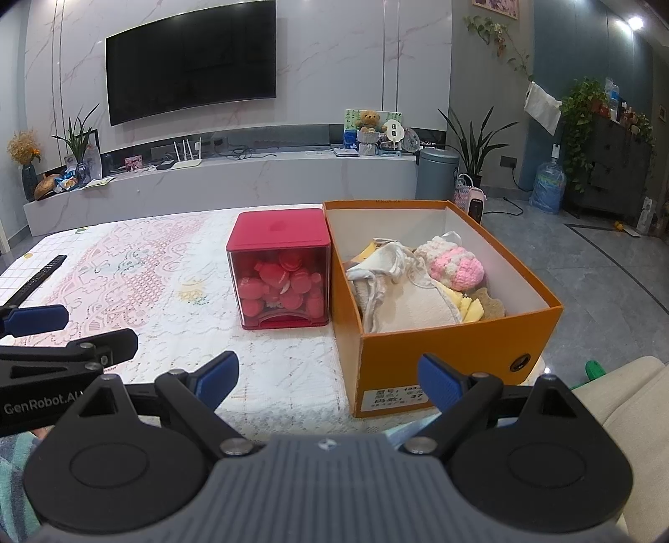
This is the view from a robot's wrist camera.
closer one? the TV bench seen at x=251, y=184 / the red cube container seen at x=280, y=251
the red cube container
Depth of the open orange box seen at x=452, y=343 from the viewer (feet)?
around 0.8 feet
what depth is the grey bin seen at x=437, y=176 at
Give it in feet.
around 5.3 feet
